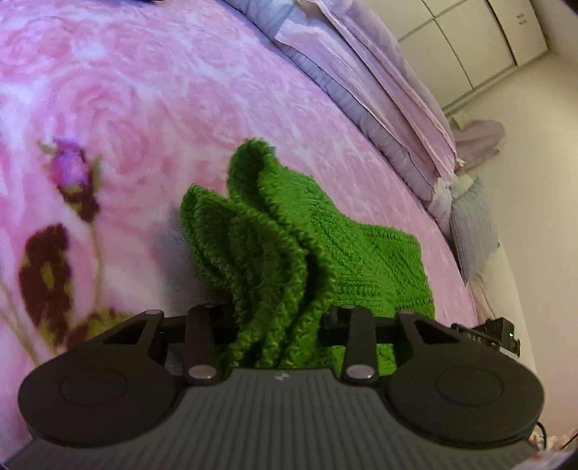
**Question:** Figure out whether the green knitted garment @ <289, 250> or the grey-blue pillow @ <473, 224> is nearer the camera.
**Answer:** the green knitted garment

